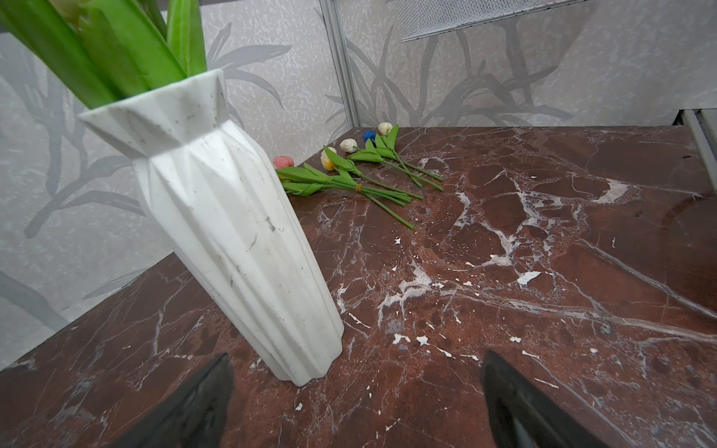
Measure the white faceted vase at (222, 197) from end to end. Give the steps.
True span: about 23.6 cm
Edge pixels: (149, 92), (334, 359)
Apparent span = sqrt((334 - 149)^2 + (359 - 92)^2) = 325 px
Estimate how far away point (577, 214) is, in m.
0.324
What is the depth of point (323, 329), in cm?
22.8
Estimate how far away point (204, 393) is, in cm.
7.8
